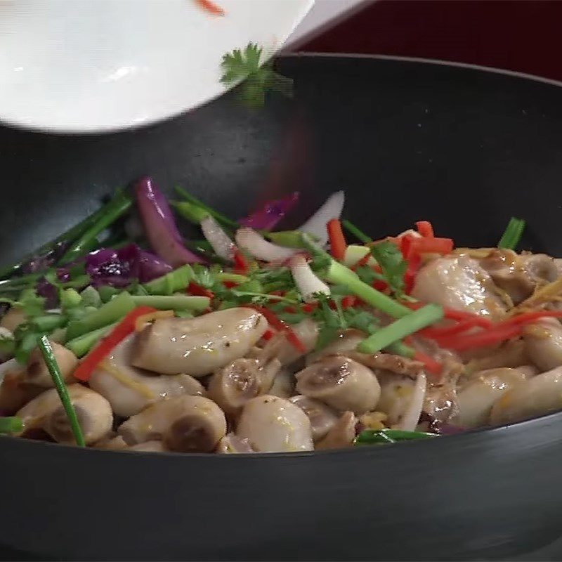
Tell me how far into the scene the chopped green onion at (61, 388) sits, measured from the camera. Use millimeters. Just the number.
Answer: 537
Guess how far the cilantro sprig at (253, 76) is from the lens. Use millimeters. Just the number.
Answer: 667
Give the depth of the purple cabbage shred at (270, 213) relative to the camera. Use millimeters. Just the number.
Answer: 728
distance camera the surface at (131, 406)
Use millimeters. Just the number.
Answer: 563
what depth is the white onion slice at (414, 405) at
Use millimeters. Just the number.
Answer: 571
